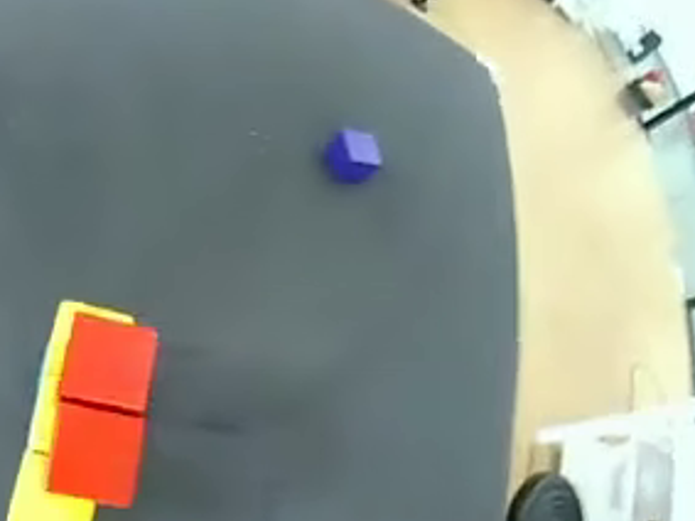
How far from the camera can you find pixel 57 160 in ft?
0.95

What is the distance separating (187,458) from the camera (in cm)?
26.6

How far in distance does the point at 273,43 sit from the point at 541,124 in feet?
7.68

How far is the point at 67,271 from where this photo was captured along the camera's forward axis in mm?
268

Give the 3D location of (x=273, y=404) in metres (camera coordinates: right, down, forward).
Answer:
(-0.044, 0.088, 0.309)

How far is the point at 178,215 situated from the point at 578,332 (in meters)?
1.97

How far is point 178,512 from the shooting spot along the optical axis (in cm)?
25.1

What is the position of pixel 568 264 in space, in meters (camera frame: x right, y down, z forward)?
(0.954, -0.024, 2.092)

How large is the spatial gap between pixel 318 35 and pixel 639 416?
1.36 meters

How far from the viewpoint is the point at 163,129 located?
34.3cm

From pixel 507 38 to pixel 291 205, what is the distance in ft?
9.36

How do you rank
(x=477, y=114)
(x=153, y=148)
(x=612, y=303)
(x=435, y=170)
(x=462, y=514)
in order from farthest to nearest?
(x=612, y=303), (x=477, y=114), (x=435, y=170), (x=462, y=514), (x=153, y=148)

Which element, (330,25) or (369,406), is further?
(330,25)

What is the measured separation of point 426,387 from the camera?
38.3cm

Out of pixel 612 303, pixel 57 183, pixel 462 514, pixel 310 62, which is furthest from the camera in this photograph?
pixel 612 303

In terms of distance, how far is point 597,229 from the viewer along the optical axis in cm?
239.1

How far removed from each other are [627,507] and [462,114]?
1201 mm

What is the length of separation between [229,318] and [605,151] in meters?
3.16

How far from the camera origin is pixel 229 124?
0.38 m

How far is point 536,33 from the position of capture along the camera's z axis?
10.056 ft

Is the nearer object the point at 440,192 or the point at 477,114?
the point at 440,192

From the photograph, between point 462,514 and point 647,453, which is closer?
point 462,514

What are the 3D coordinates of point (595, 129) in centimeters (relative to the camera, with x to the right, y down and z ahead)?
(158.2, -86.4, 292.5)
